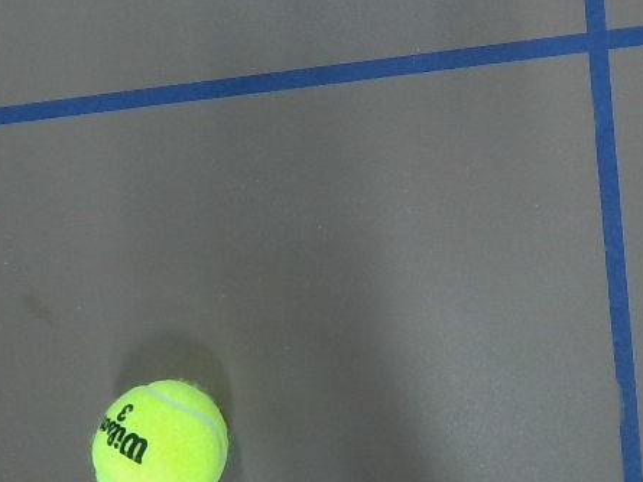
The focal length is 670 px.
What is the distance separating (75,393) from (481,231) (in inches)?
10.01

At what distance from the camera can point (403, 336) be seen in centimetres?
37.1

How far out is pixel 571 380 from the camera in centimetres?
36.0

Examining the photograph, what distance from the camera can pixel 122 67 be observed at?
15.00 inches

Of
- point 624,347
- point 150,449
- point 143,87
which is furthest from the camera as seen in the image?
point 143,87

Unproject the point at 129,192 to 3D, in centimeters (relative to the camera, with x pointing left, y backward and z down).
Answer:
(11.0, -38.7, -2.8)

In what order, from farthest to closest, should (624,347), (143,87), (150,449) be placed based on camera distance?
(143,87) → (624,347) → (150,449)

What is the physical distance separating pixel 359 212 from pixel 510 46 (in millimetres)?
121

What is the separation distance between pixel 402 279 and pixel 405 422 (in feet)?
0.266

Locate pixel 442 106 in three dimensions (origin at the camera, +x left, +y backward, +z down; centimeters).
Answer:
(-6.6, -35.7, -7.3)

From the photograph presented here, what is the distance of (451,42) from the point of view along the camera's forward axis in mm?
354

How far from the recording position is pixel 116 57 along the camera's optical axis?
381 millimetres

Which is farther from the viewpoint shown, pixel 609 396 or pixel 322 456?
pixel 322 456

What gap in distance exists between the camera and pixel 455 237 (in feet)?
1.189

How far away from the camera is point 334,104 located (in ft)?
1.200

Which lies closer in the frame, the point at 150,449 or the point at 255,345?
the point at 150,449

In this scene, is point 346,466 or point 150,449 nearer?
point 150,449

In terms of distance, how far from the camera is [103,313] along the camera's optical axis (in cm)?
39.5

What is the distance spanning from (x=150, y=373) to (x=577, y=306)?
0.244m

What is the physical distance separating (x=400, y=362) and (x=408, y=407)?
0.084ft

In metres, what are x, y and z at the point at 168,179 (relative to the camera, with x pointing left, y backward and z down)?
(0.087, -0.383, -0.035)

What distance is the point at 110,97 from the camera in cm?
38.4

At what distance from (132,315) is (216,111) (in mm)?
127
